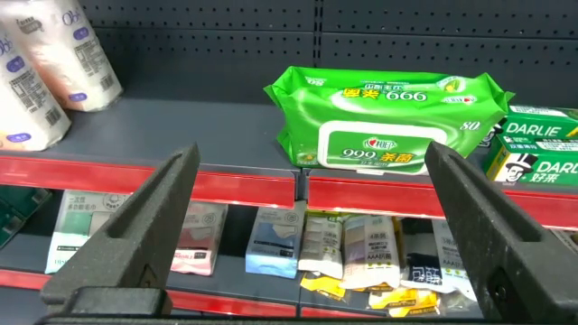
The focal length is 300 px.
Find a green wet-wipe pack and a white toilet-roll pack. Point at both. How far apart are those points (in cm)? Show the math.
Green wet-wipe pack: pixel (366, 116), depth ≈ 26.0 cm
White toilet-roll pack: pixel (47, 23), depth ≈ 36.4 cm
Difference across the image ≈ 38.4 cm
Depth difference = 36.4 - 26.0 = 10.4 cm
Straight-line distance = √(difference across the image² + depth difference²) = √(38.4² + 10.4²) = 39.8 cm
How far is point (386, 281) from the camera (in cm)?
61.0
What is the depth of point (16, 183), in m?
0.40
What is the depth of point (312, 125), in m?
0.28
